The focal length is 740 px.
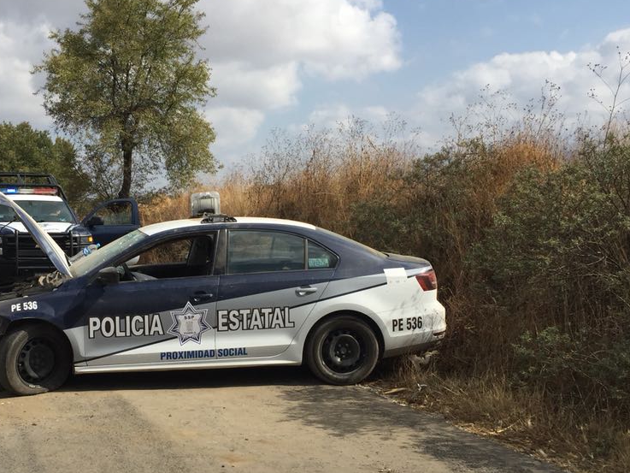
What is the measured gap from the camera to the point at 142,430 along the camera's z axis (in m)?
5.48

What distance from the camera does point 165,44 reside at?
22220 millimetres

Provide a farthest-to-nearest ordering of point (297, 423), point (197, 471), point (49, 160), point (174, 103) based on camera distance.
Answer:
point (49, 160), point (174, 103), point (297, 423), point (197, 471)

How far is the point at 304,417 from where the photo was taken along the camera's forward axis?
5965 millimetres

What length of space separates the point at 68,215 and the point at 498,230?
1064 centimetres

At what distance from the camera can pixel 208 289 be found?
22.2ft

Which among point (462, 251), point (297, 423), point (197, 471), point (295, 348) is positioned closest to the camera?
point (197, 471)

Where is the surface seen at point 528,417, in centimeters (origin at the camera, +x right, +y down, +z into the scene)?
(163, 140, 586)

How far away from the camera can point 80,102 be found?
71.5 feet

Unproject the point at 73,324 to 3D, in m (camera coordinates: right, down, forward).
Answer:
(-2.15, 0.78, 6.38)

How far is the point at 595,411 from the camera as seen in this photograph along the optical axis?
18.9 feet

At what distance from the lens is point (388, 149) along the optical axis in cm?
1289

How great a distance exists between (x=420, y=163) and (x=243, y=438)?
5.75 m

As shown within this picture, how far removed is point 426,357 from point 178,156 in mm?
16775

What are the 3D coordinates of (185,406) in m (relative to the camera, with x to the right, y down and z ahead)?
(-1.11, 1.45, 6.19)

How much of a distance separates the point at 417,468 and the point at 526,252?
297 centimetres

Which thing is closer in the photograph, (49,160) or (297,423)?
(297,423)

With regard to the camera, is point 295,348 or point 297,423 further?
point 295,348

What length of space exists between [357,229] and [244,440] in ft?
17.7

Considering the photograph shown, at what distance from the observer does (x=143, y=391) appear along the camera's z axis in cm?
665

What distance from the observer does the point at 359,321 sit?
23.3ft

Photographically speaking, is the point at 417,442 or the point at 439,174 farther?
the point at 439,174

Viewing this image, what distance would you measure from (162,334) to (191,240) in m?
1.05
